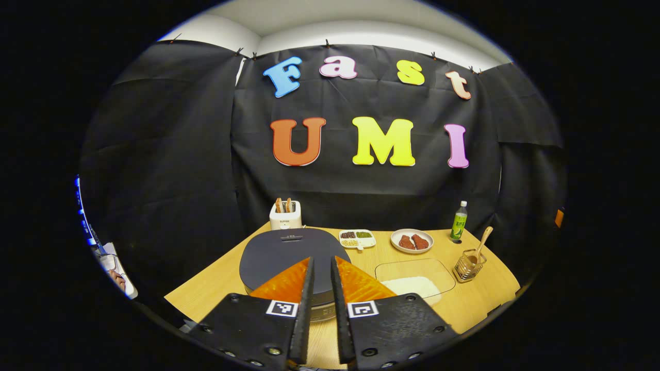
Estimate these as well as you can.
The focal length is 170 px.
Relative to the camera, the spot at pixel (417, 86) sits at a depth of 712 millimetres.
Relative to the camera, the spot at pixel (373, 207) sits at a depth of 875 millimetres.
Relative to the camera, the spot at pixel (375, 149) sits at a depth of 834 millimetres.
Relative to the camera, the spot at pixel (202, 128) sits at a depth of 635 millimetres.
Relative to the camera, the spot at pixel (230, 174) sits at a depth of 846 millimetres.
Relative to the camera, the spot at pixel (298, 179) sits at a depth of 895 millimetres.
